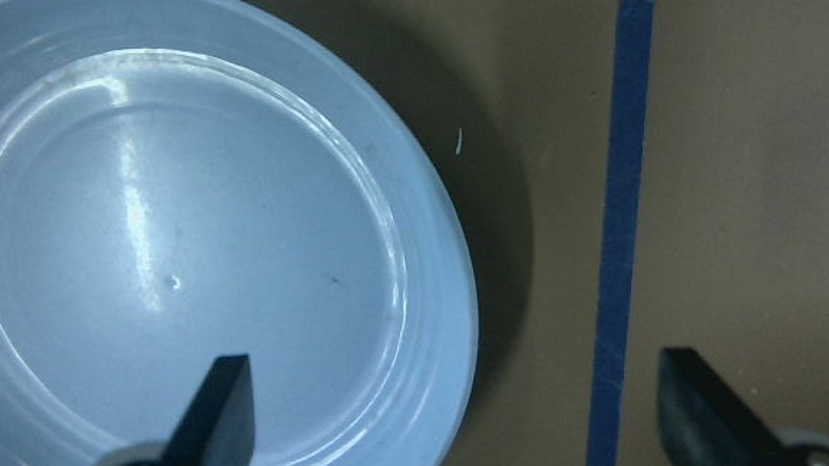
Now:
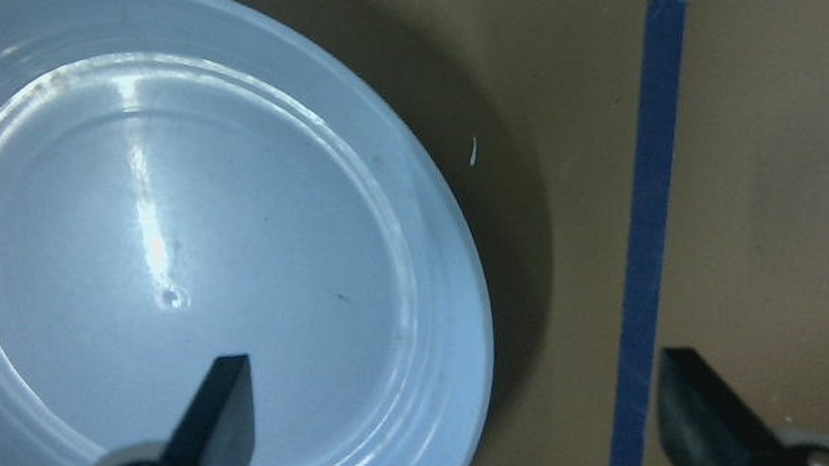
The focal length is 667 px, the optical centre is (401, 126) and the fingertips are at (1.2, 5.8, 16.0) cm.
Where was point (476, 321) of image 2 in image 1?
[463, 300]
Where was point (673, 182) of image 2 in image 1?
[644, 169]
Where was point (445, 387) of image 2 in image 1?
[433, 363]
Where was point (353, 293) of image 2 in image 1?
[346, 276]
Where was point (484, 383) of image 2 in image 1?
[469, 359]
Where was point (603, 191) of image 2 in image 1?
[579, 177]
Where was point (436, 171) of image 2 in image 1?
[426, 159]
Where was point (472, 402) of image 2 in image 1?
[459, 377]
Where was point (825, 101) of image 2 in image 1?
[783, 92]
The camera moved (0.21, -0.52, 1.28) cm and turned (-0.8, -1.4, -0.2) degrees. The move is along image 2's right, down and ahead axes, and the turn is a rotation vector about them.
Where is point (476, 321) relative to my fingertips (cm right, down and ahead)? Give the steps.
Same point in image 1: (463, 300)
Lens distortion: small
Corrected for the turn = (463, 300) rotated by (0.8, 1.4, 0.2) degrees = (479, 291)
Shift in y = 291 − 321 = -30 px
Pixels from centre = 291 − 126 = 165 px
Depth = (focal length × move down − pixels from centre × move ahead) ÷ shift = (667 × (-0.52) − 165 × 1.28) ÷ (-30) = (-346.84 − 211.2) ÷ (-30) = -558.04 ÷ (-30) = 18.6 cm
Right of the camera = (x − centre x) × depth ÷ focal length = (476 − 401) × 18.6 ÷ 667 = 2.1 cm
Down from the camera = (y − centre y) × depth ÷ focal length = (321 − 126) × 18.6 ÷ 667 = 5.4 cm
Offset = (right, down, depth) − fingertips = (2.1, 5.4, 18.6) − (1.2, 5.8, 16.0) = (0.9, -0.4, 2.6) cm
Is that point where the fingertips would close? no
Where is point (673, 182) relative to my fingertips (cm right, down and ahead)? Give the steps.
Same point in image 1: (644, 169)
Lens distortion: small
Corrected for the turn = (644, 169) rotated by (0.8, 1.4, 0.2) degrees = (662, 161)
Shift in y = 161 − 182 = -21 px
Pixels from centre = 161 − 126 = 35 px
Depth = (focal length × move down − pixels from centre × move ahead) ÷ shift = (667 × (-0.52) − 35 × 1.28) ÷ (-21) = (-346.84 − 44.8) ÷ (-21) = -391.64 ÷ (-21) = 18.6 cm
Right of the camera = (x − centre x) × depth ÷ focal length = (673 − 401) × 18.6 ÷ 667 = 7.6 cm
Down from the camera = (y − centre y) × depth ÷ focal length = (182 − 126) × 18.6 ÷ 667 = 1.6 cm
Offset = (right, down, depth) − fingertips = (7.6, 1.6, 18.6) − (1.2, 5.8, 16.0) = (6.4, -4.2, 2.6) cm
Is that point where the fingertips would close? no
